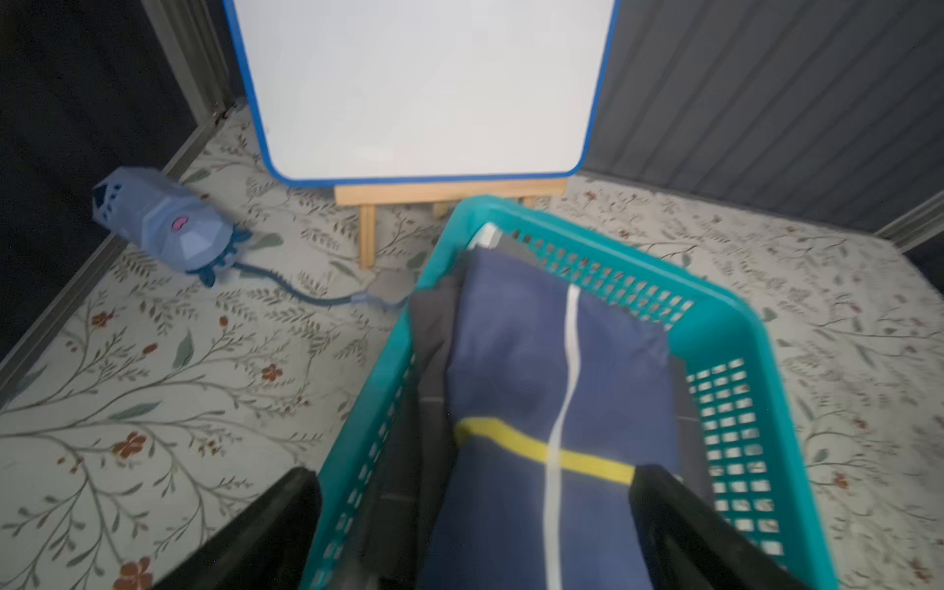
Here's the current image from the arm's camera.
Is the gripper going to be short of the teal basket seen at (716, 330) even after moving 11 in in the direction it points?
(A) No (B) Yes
(A) No
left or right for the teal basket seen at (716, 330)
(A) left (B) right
(B) right
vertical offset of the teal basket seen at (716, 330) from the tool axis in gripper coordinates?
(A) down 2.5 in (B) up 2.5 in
(A) down 2.5 in
